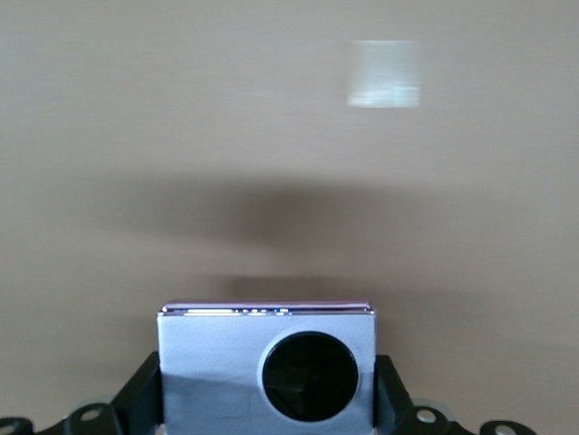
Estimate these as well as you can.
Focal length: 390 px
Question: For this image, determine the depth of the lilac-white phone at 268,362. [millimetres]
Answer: 129 millimetres.

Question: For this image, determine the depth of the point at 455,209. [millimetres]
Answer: 187 millimetres.

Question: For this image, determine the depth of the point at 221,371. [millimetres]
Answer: 131 millimetres.

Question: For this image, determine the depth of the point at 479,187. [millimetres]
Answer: 185 millimetres.

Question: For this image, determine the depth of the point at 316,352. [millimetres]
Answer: 128 millimetres.

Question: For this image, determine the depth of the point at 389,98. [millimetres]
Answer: 180 millimetres.

